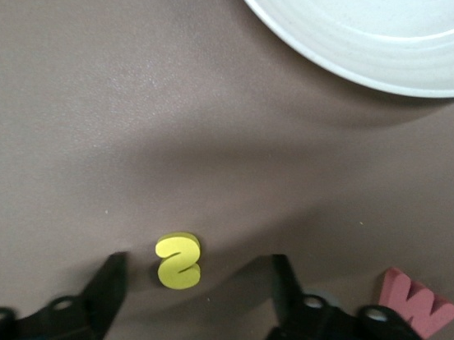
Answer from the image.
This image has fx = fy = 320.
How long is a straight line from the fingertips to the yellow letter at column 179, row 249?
27 millimetres.

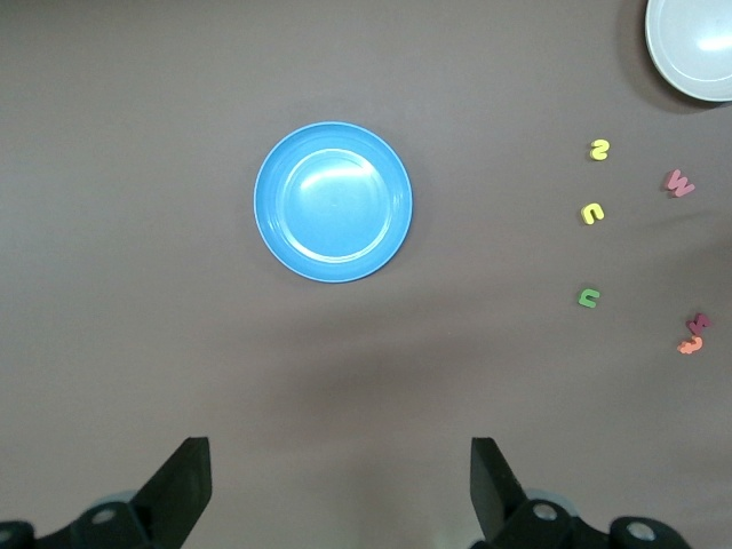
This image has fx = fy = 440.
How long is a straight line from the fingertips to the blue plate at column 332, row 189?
440 millimetres.

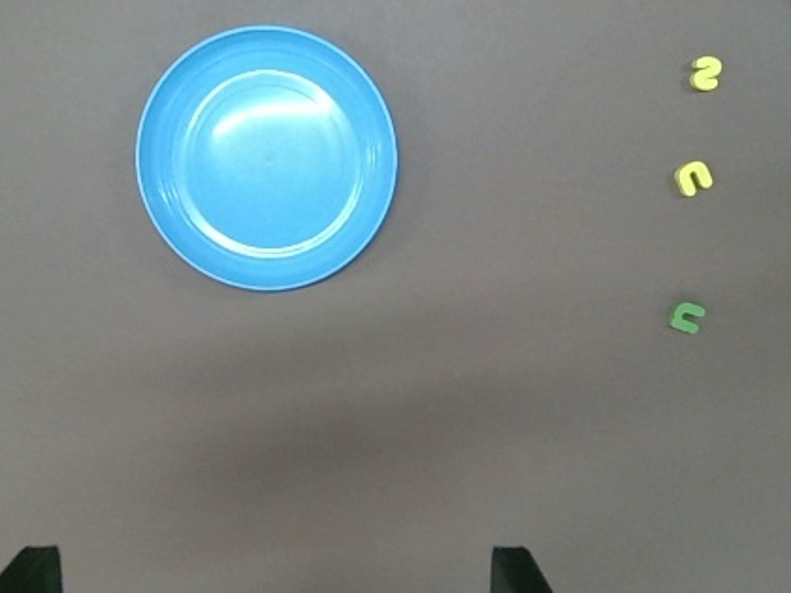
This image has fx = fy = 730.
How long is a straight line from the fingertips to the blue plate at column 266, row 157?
436 millimetres.

